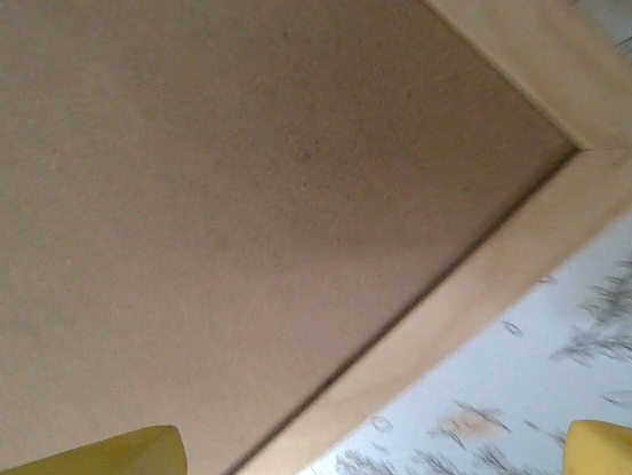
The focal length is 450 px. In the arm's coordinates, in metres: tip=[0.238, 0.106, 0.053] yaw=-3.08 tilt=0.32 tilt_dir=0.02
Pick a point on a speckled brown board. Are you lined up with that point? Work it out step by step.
Speckled brown board: at (240, 180)
Spot straight below the gripper: (418, 336)
Error right in the image ≈ -0.051 m
Error up in the image ≈ 0.044 m
Image right, in the arm's axes = (cos(yaw), sin(yaw)) = (cos(-3.08), sin(-3.08)) = (-0.998, -0.062)
Image up, in the arm's axes = (-sin(yaw), cos(yaw)) = (0.062, -0.998)
Move = error right · image right + error up · image up = -0.051 · (-0.998, -0.062) + 0.044 · (0.062, -0.998) = (0.054, -0.041) m
Goal = tip + move = (0.238, 0.106) + (0.054, -0.041) = (0.292, 0.065) m
Length of the move = √(0.054² + (-0.041)²) = 0.068 m
Lined up (within 0.02 m)? 0.068 ≥ 0.02, so no
